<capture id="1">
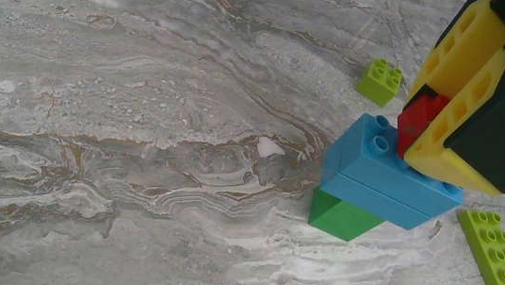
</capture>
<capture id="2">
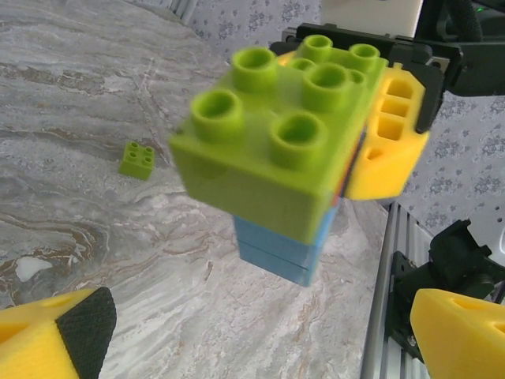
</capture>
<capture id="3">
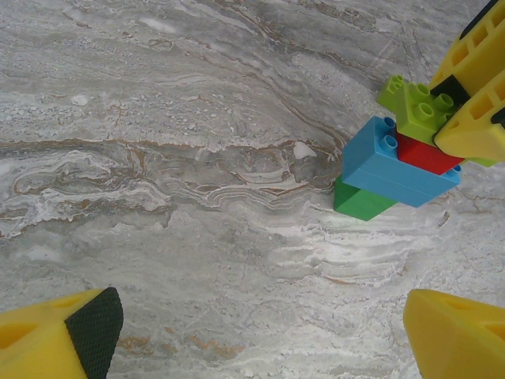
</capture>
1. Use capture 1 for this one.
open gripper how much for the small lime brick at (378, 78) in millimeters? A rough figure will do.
Approx. 35mm.
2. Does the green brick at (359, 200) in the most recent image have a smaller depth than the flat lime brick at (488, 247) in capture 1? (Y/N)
Y.
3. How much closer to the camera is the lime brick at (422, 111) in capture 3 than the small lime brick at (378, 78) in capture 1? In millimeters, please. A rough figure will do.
162mm.
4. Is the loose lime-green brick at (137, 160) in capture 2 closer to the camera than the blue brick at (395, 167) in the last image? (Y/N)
N.
